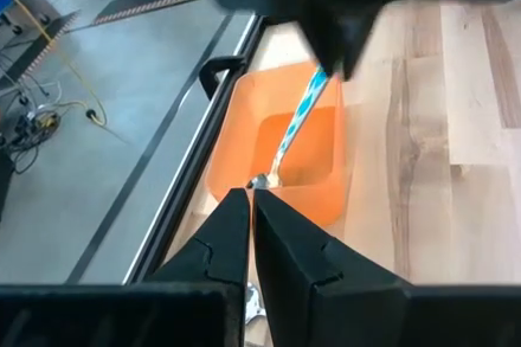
Operator: Given the gripper's current pointing direction, how far ahead of the fingertips is the orange tray at pixel 268,90?
Robot: 38.6 centimeters
Operator: Is the pointing axis of your fingers within 5 centimeters of the orange tray at pixel 268,90?
Robot: Nope
